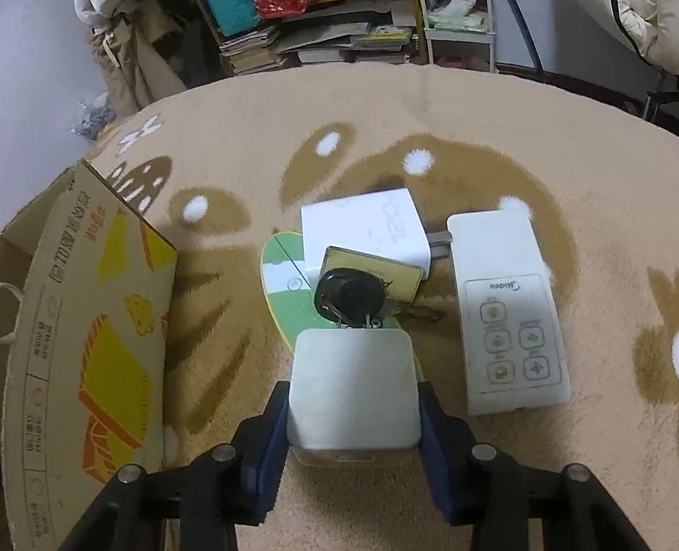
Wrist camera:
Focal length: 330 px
For the white box seen at (369,229) versus the white panel remote seen at (510,315), closer to the camera is the white panel remote.
Out of the cardboard box seen at (87,336) and the surface at (575,120), the one further from the camera is the surface at (575,120).
The black key seen at (350,293) sits 5.6 in from the camera.
The scene depth at the gold card-like case seen at (380,272) is 5.8 in.
